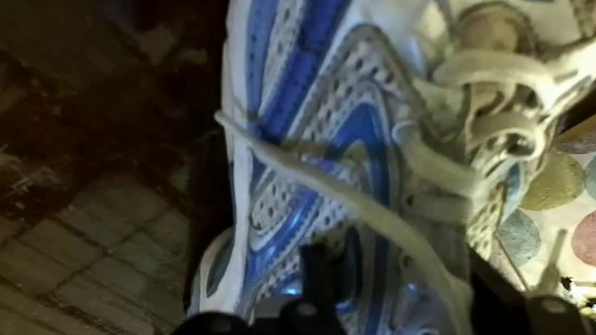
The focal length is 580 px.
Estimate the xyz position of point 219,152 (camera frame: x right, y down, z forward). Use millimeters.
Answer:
(-28, -5, 204)

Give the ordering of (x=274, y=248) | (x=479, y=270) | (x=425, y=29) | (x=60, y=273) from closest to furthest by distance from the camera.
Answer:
1. (x=425, y=29)
2. (x=479, y=270)
3. (x=274, y=248)
4. (x=60, y=273)

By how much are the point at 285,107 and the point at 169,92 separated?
0.163 ft

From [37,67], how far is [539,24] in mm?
133

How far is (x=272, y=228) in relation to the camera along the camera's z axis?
170 mm

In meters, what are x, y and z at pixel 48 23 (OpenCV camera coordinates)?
(-0.069, -0.039, 0.162)

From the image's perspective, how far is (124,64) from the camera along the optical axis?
175 mm

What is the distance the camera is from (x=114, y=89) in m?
0.179

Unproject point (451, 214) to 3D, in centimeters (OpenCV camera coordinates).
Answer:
(3.5, 1.1, 13.4)

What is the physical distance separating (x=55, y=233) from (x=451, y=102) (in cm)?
15.0

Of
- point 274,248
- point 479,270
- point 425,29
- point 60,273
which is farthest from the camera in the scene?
point 60,273

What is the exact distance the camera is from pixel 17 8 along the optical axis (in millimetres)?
157

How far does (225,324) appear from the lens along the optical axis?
0.116 metres

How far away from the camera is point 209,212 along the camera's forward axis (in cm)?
22.2

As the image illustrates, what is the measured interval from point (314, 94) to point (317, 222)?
1.35 inches

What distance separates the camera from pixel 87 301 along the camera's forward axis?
0.235 m

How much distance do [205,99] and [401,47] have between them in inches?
3.16

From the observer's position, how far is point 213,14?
17.2 centimetres

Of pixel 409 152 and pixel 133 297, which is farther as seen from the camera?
pixel 133 297

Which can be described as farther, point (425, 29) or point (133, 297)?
point (133, 297)

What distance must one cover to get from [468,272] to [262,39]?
7.9 cm

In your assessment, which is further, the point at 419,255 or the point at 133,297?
the point at 133,297

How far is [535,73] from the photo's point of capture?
12.8 centimetres
